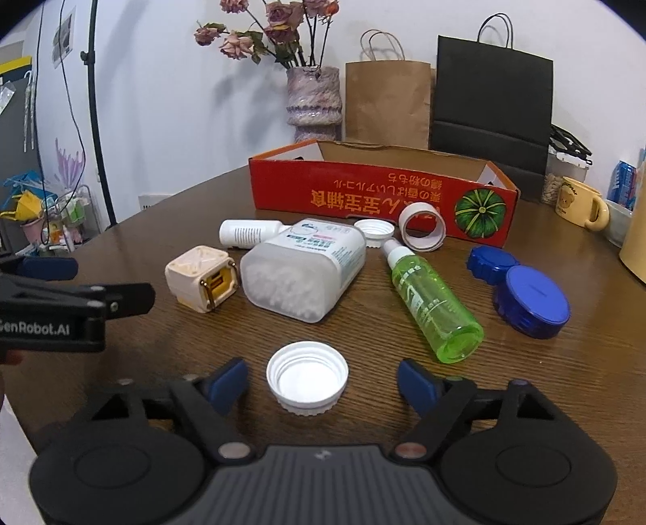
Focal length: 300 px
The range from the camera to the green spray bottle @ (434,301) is 17.6 centimetres.
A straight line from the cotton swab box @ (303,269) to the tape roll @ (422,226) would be 18.0 centimetres long.
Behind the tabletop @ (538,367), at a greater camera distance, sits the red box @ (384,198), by 16.5 centimetres.
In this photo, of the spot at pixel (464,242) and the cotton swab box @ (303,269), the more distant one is the spot at pixel (464,242).
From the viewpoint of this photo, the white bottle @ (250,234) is 27.8 centimetres away.
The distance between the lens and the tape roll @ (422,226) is 31.3 centimetres.
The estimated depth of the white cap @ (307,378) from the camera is 15.1 centimetres.
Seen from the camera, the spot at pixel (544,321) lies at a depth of 17.3 centimetres.
